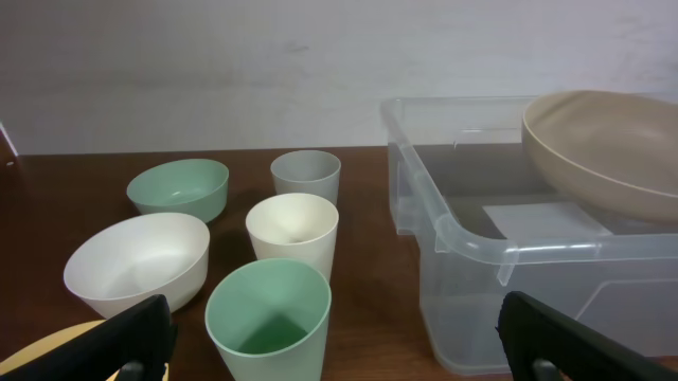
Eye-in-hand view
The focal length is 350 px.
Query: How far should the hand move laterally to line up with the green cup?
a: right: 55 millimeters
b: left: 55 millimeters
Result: b: left: 55 millimeters
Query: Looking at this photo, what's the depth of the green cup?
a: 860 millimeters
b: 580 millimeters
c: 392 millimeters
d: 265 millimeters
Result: d: 265 millimeters
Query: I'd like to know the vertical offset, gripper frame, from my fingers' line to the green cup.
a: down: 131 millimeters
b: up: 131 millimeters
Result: a: down: 131 millimeters
